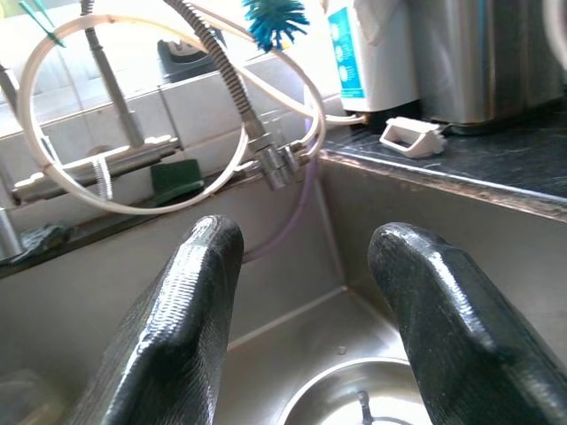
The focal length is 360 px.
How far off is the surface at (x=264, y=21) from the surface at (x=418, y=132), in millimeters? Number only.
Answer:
173
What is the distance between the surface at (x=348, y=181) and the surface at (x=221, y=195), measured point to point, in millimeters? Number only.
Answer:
158
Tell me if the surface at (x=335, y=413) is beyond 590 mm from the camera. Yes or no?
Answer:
no
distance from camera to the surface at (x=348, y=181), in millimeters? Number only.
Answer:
410
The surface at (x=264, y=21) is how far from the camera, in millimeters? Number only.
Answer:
318
